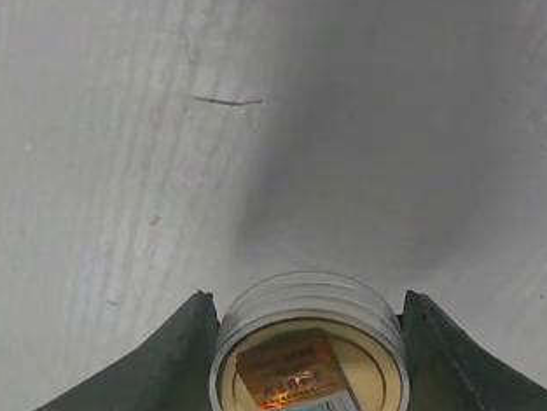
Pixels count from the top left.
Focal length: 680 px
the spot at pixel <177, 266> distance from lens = 16.8 centimeters
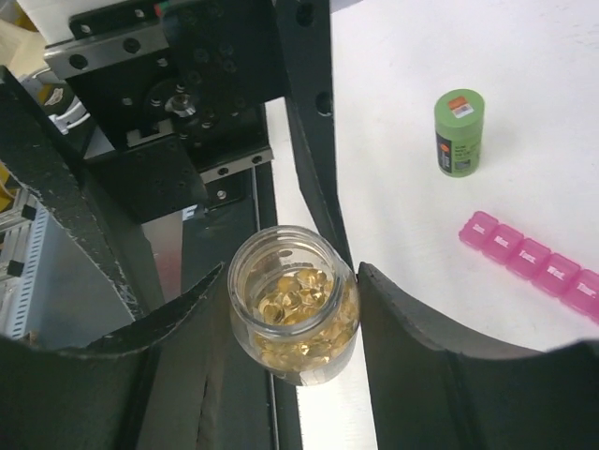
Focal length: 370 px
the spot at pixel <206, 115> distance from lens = 16.2 centimeters
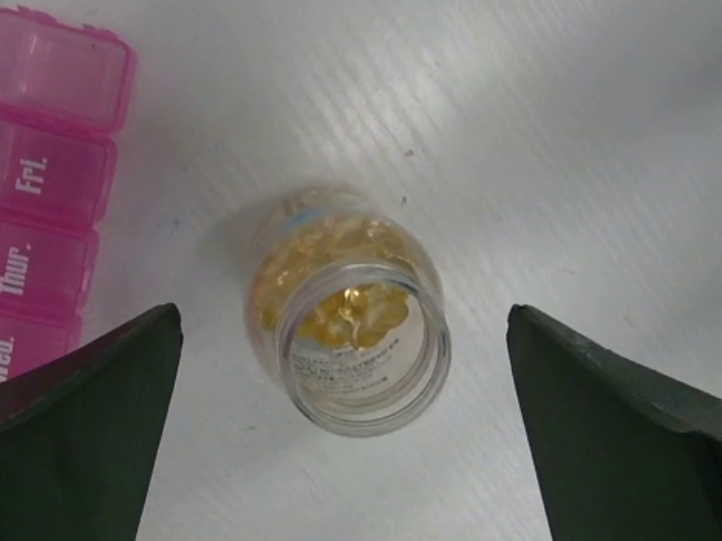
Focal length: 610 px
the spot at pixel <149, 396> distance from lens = 12.9 centimeters
